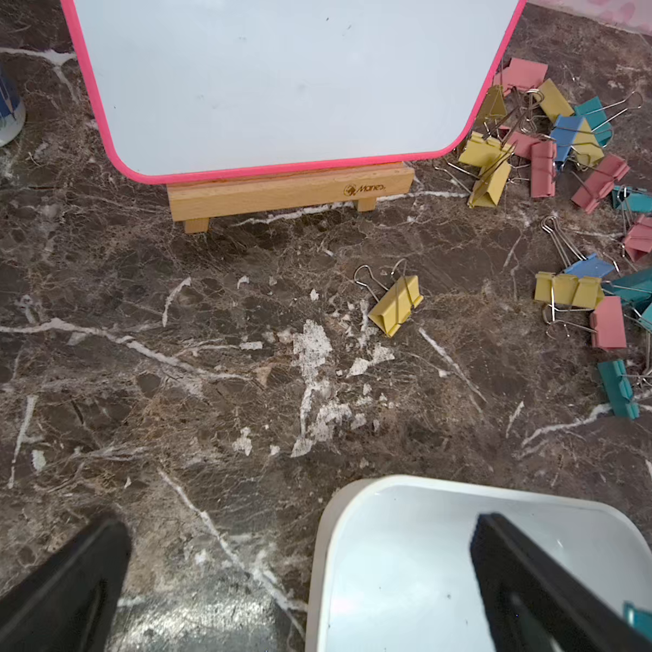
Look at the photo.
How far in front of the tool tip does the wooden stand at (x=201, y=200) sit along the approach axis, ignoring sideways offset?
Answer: It's 195 mm.
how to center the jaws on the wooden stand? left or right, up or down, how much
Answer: Just 67 mm left and 46 mm up.
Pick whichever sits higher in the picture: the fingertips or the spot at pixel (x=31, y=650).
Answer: The fingertips are higher in the picture.
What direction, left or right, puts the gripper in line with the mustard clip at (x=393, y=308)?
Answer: Going by the photo, right.
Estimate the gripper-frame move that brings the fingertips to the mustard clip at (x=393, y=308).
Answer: Shift 79 mm right, 41 mm down and 220 mm forward.
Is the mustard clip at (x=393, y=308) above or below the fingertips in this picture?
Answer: In the picture, the mustard clip at (x=393, y=308) is above the fingertips.
